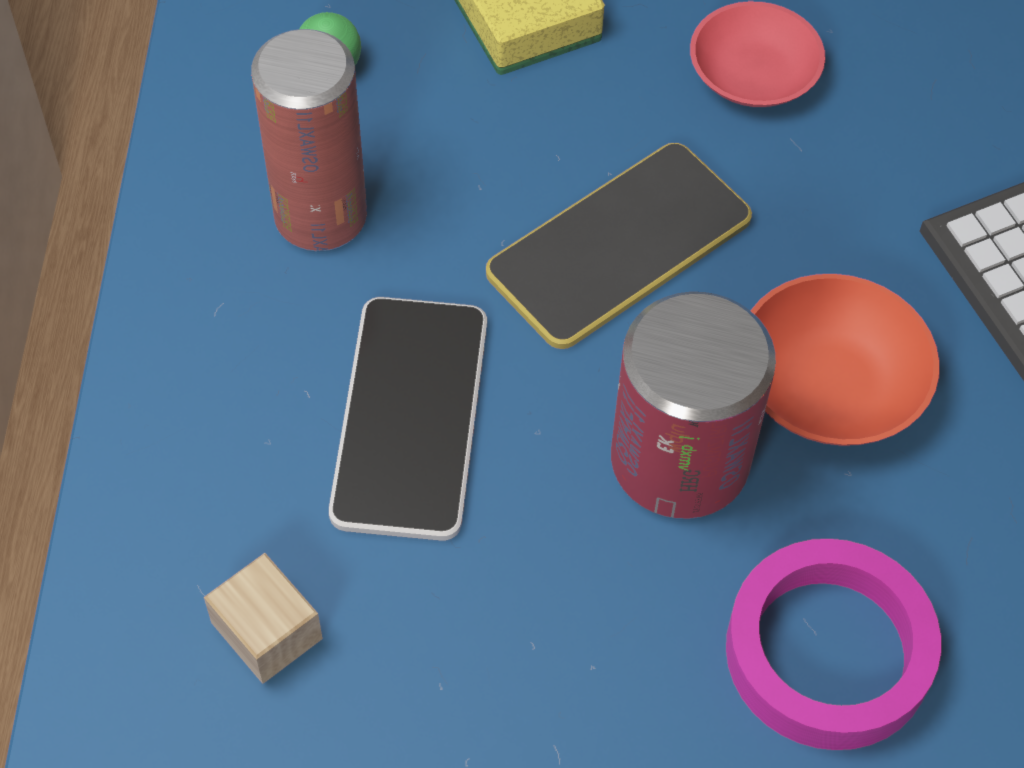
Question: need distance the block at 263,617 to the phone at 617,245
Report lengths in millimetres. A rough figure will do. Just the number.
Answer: 302

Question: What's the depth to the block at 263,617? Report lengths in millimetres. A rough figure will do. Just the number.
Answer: 929

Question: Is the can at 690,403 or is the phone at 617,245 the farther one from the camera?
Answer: phone

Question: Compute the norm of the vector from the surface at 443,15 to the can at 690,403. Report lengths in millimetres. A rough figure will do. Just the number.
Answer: 379

